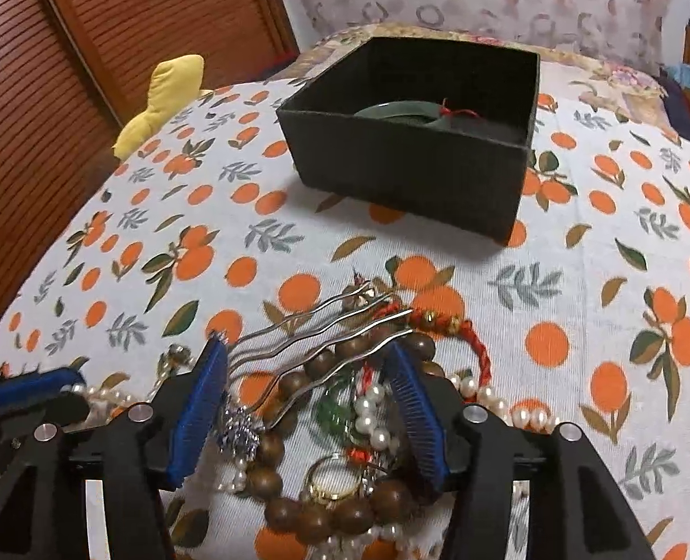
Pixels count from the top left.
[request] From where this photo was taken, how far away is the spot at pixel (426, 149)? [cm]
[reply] Approximately 13.9 centimetres.
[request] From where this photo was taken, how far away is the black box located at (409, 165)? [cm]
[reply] Approximately 15.2 centimetres.
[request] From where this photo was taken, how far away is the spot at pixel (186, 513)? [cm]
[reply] Approximately 11.0 centimetres.
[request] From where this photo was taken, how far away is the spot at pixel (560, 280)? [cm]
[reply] Approximately 14.1 centimetres.
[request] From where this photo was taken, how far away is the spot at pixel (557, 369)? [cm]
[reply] Approximately 12.0 centimetres.
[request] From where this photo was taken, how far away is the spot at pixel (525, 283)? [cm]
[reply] Approximately 14.4 centimetres.
